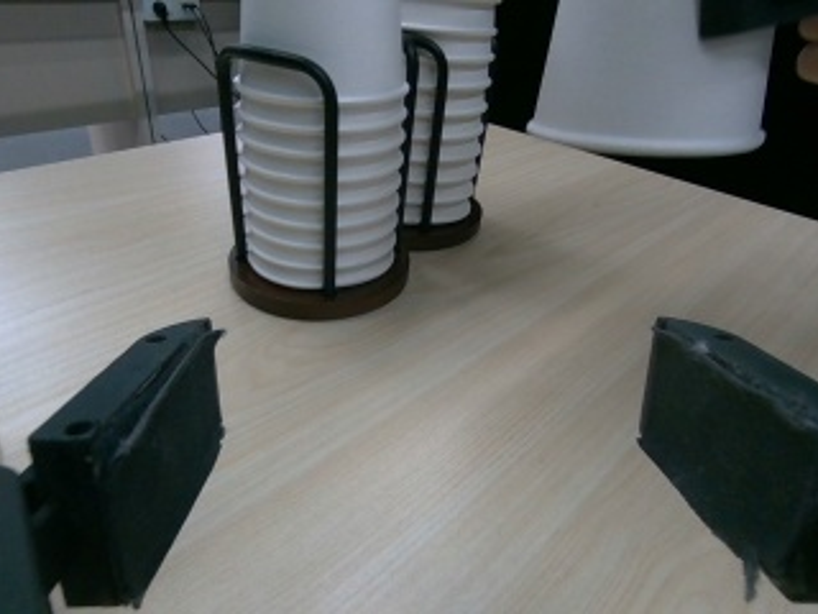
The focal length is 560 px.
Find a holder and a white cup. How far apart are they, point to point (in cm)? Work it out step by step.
Holder: at (331, 303), depth ≈ 28.9 cm
White cup: at (650, 90), depth ≈ 18.9 cm
Offset in the image plane ≈ 14.0 cm
Depth offset = 28.9 - 18.9 = 10.0 cm
Distance = sqrt(offset in the image plane^2 + depth offset^2) = sqrt(14.0^2 + 10.0^2) = 17.2 cm
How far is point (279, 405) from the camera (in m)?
0.241
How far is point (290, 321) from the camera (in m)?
0.294
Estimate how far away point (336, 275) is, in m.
0.288
